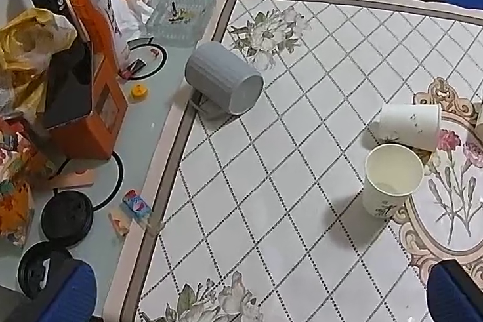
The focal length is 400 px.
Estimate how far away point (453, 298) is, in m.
0.09
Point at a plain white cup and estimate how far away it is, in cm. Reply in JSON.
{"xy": [403, 124], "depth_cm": 54.6}
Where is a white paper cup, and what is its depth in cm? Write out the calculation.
Location: (392, 168)
Opposite edges: (366, 158), (407, 197)
Apparent size = √((407 - 366)² + (197 - 158)²) = 57 px
Real size ≈ 6.9 cm
Depth = focal length × real size / apparent size = 400 × 6.9 / 57 = 48.4 cm
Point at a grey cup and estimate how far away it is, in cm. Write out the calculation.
Location: (217, 74)
Opposite edges: (191, 56), (256, 100)
Apparent size = √((256 - 191)² + (100 - 56)²) = 78 px
Real size ≈ 12.3 cm
Depth = focal length × real size / apparent size = 400 × 12.3 / 78 = 63.1 cm
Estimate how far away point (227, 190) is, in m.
0.56
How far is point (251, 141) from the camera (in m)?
0.61
